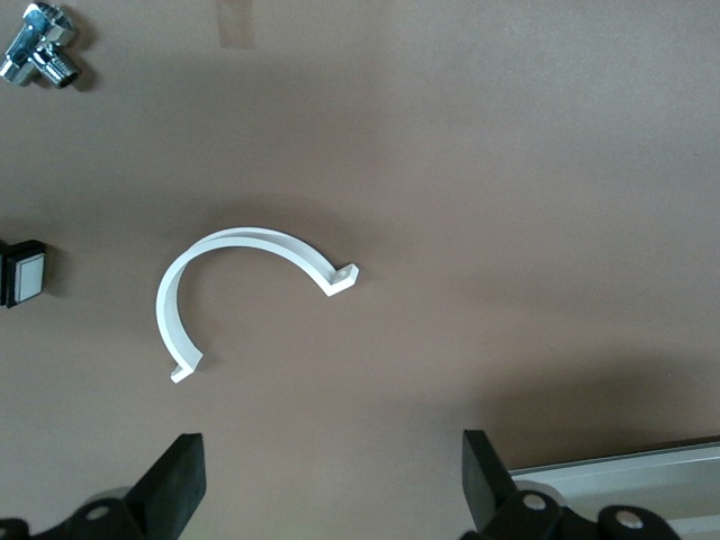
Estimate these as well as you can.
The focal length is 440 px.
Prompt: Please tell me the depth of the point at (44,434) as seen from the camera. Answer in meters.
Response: Depth: 0.462 meters.

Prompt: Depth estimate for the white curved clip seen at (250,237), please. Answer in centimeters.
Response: It's 33.5 centimeters away.

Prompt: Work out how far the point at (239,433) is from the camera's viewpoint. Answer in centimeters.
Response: It's 44.8 centimeters away.

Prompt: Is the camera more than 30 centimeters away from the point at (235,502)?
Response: yep

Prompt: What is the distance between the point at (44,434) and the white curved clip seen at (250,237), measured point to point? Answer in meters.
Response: 0.347 meters

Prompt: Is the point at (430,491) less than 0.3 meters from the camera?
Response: nope

